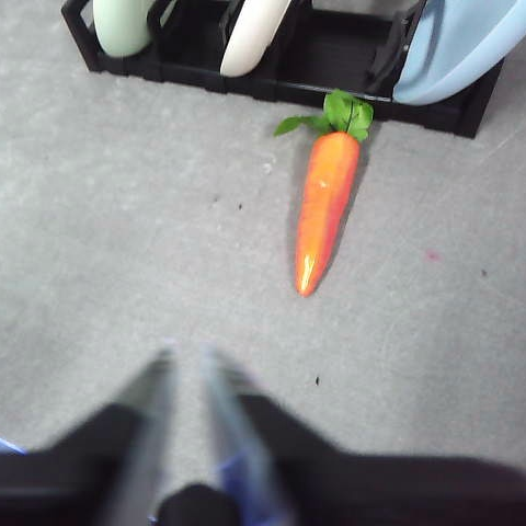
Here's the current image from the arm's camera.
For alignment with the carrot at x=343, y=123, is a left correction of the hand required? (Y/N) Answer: N
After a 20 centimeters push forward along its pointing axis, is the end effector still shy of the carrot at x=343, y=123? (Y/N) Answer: Y
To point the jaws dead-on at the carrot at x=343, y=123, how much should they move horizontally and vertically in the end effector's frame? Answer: right by 13.1 centimeters and up by 2.9 centimeters
